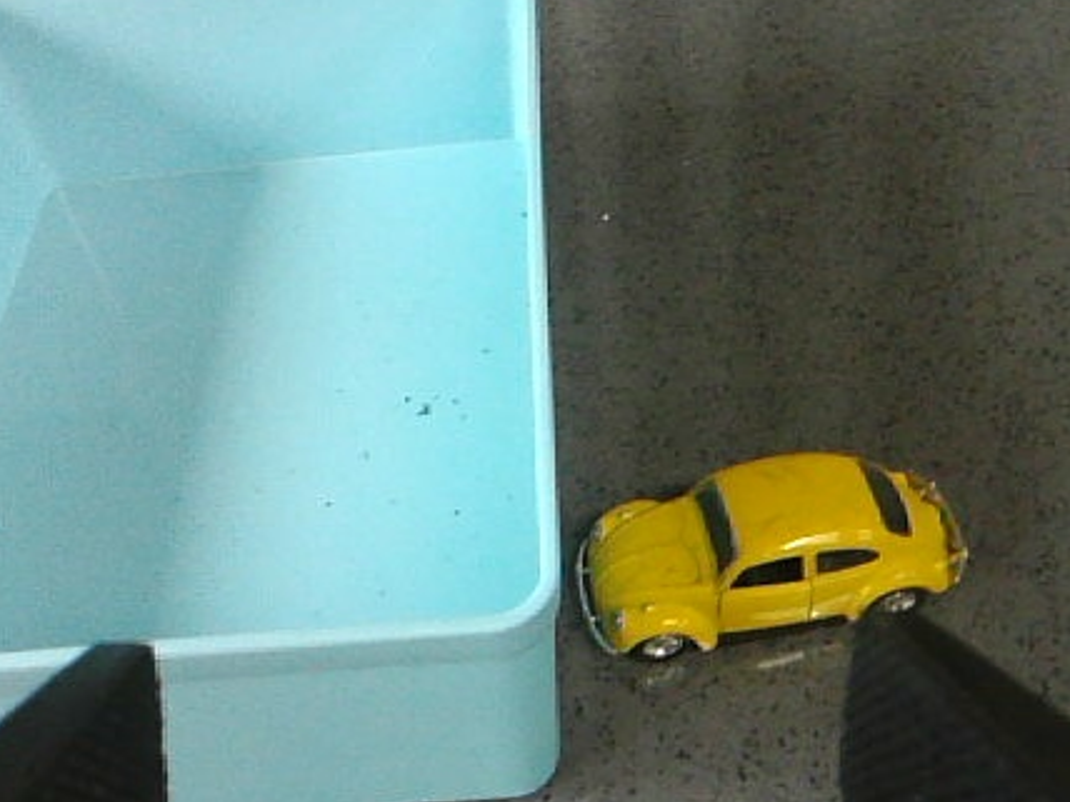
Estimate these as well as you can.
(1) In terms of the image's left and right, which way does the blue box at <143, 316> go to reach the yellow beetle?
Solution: right
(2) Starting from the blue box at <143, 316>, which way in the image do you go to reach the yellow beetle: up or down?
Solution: down
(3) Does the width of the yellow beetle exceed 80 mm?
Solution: No.
